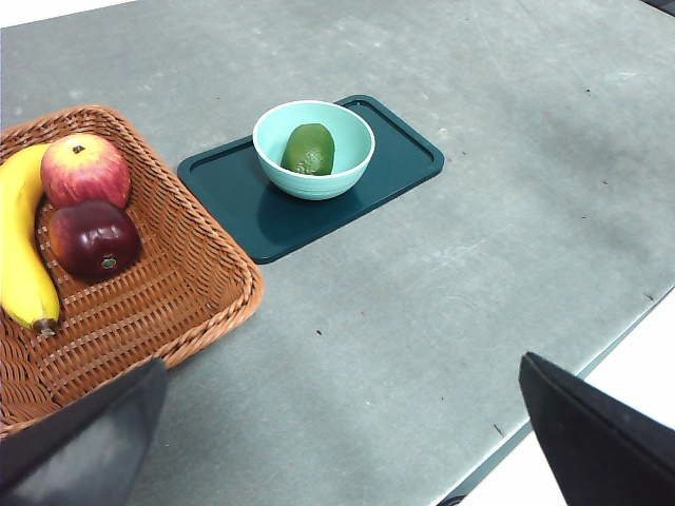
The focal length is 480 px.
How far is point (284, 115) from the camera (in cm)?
49.5
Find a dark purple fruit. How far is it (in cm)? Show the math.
Pixel: (96, 238)
Edge pixels: (82, 203), (107, 279)
Apparent span = √((107 − 82)² + (279 − 203)²) = 80 px
True span ≈ 6.3 cm
Distance = focal length × true span / apparent span = 480 × 6.3 / 80 = 37.8 cm
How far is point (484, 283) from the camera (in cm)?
44.9
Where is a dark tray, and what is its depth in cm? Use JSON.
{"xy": [406, 158], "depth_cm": 54.5}
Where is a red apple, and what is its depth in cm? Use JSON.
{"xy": [85, 170], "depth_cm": 39.5}
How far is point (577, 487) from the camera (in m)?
0.097
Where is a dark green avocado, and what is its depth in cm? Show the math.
Pixel: (308, 148)
Edge pixels: (285, 145), (334, 152)
Apparent span = √((334 − 285)² + (152 − 145)²) = 49 px
True span ≈ 4.9 cm
Distance = focal length × true span / apparent span = 480 × 4.9 / 49 = 48.0 cm
